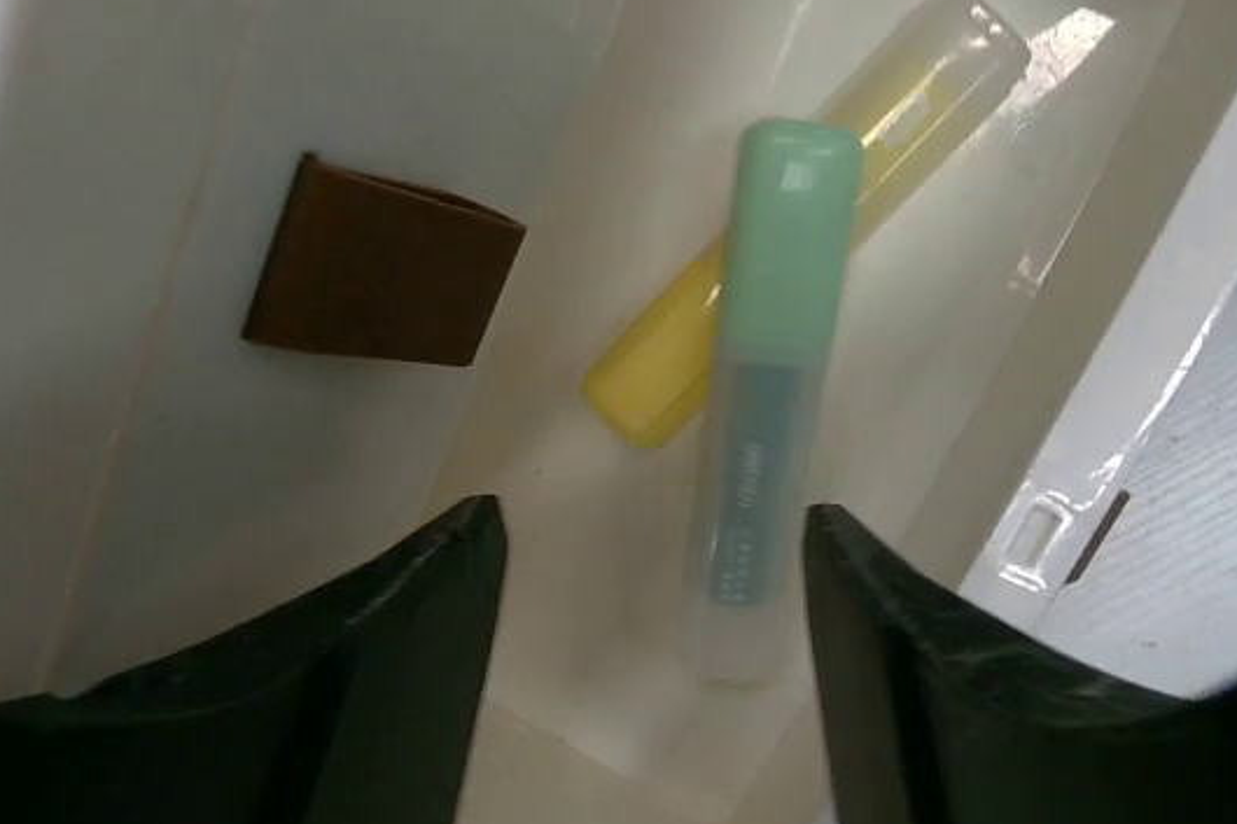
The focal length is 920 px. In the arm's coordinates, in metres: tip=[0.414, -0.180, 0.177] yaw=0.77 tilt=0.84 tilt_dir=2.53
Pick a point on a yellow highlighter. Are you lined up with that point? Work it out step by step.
Yellow highlighter: at (906, 122)
Spot straight below the gripper: (720, 474)
Gap right in the image ~ 0.042 m
Gap up in the image ~ 0.079 m
Image right, in the arm's axes = (cos(yaw), sin(yaw)) = (cos(0.77), sin(0.77)) = (0.718, 0.696)
Image up, in the arm's axes = (-sin(yaw), cos(yaw)) = (-0.696, 0.718)
Move = gap right * image right + gap up * image up = 0.042 * (0.718, 0.696) + 0.079 * (-0.696, 0.718) = (-0.025, 0.086) m
Target = tip + move = (0.414, -0.180) + (-0.025, 0.086) = (0.389, -0.094) m
Length of the move = sqrt((-0.025)**2 + 0.086**2) = 0.090 m
Lined up (within 0.02 m)? 0.090 >= 0.02, so no
